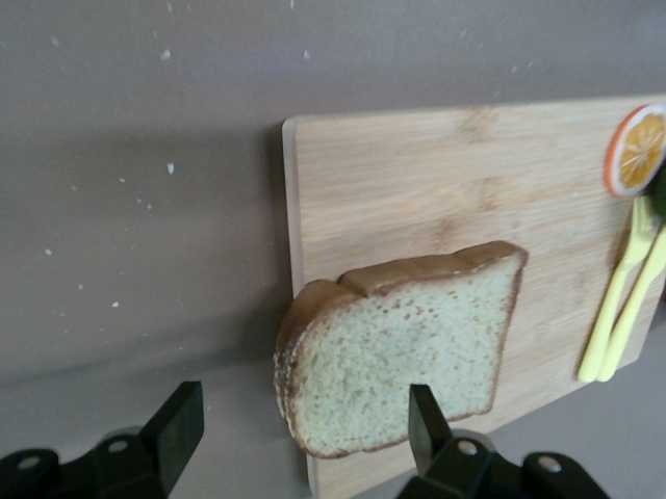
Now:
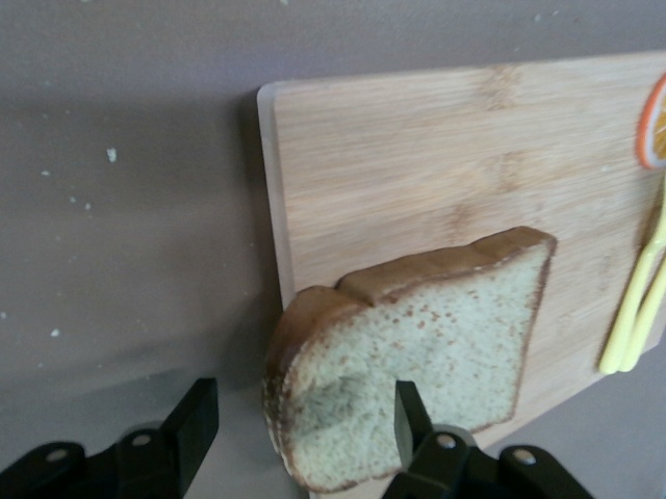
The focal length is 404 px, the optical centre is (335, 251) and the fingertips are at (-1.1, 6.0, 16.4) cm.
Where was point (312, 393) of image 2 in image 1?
[314, 366]
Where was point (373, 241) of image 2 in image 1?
[370, 246]
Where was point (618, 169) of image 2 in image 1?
[588, 196]
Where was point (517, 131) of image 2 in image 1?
[495, 160]
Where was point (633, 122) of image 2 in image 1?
[600, 155]
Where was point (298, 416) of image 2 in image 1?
[302, 385]
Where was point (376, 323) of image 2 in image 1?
[369, 312]
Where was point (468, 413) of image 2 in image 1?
[449, 401]
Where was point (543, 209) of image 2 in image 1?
[520, 227]
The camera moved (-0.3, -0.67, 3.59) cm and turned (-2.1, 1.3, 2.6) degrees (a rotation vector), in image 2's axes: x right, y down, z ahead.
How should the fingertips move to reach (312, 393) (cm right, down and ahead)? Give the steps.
Same point in image 1: (314, 366)
Lens distortion: small
Corrected for the turn = (314, 366) rotated by (2.1, -1.3, -2.6) degrees = (310, 351)
Disparity in y = 351 − 393 = -42 px
Pixels from centre = 351 − 251 = 100 px
Depth = (focal length × move down − pixels from centre × move ahead) ÷ disparity = (404 × (-0.67) − 100 × 3.59) ÷ (-42) = (-270.68 − 359) ÷ (-42) = -629.68 ÷ (-42) = 15.0 cm
Right of the camera = (x − centre x) × depth ÷ focal length = (312 − 335) × 15.0 ÷ 404 = -0.9 cm
Down from the camera = (y − centre y) × depth ÷ focal length = (393 − 251) × 15.0 ÷ 404 = 5.3 cm
From the fingertips = (right, down, depth) − fingertips = (-0.9, 5.3, 15.0) − (-1.1, 6.0, 16.4) = (0.2, -0.7, -1.4) cm
Would the fingertips close on that exact spot? yes
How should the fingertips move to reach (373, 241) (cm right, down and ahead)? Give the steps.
Same point in image 1: (370, 246)
Lens distortion: small, but there's too little parallax to triangulate reliably
Depth by eye ≈ 16.3 cm
Right of the camera = (x − centre x) × depth ÷ focal length = (373 − 335) × 16.3 ÷ 404 = 1.5 cm
Down from the camera = (y − centre y) × depth ÷ focal length = (241 − 251) × 16.3 ÷ 404 = -0.4 cm
From the fingertips = (right, down, depth) − fingertips = (1.5, -0.4, 16.3) − (-1.1, 6.0, 16.4) = (2.6, -6.4, -0.1) cm
Would the fingertips close on that exact spot? no
